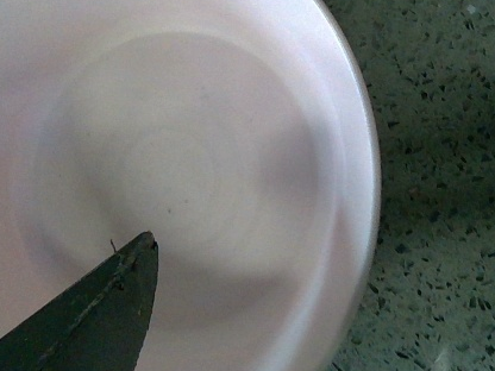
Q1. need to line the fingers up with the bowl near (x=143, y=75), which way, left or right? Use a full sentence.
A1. To line up with the bowl, the gripper must shift left.

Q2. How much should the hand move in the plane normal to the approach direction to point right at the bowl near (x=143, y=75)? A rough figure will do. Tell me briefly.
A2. It's 5 cm left and 2 cm up.

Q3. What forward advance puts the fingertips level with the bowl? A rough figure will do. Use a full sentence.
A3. In the gripper's forward direction, the gap from the tips to the bowl measures 4 cm.

